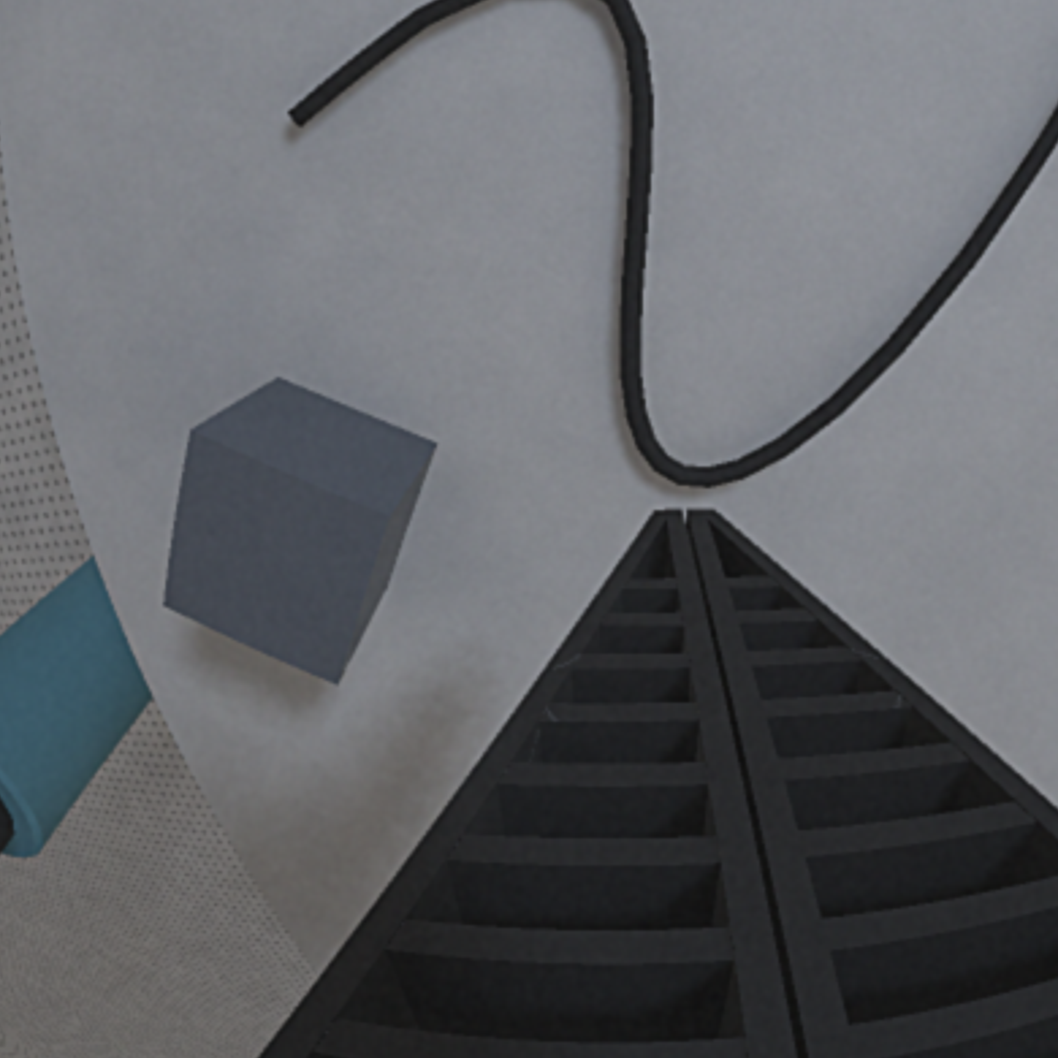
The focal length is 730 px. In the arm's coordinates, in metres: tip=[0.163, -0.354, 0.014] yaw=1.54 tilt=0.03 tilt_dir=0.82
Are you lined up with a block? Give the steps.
Block: pixel (291, 524)
Going straight down, the gripper lands at: (650, 407)
Gap right in the image: about -0.079 m
Gap up in the image: about -0.011 m
Image right, in the arm's axes = (cos(yaw), sin(yaw)) = (cos(1.54), sin(1.54)) = (0.031, 1.000)
Image up, in the arm's axes = (-sin(yaw), cos(yaw)) = (-1.000, 0.031)
Move = gap right * image right + gap up * image up = -0.079 * (0.031, 1.000) + (-0.011) * (-1.000, 0.031) = (0.009, -0.079) m
New position = tip + move = (0.163, -0.354) + (0.009, -0.079) = (0.172, -0.433) m
Length of the move = sqrt(0.009^2 + (-0.079)^2) = 0.080 m
Lined up (within 0.02 m)? 0.080 >= 0.02, so no
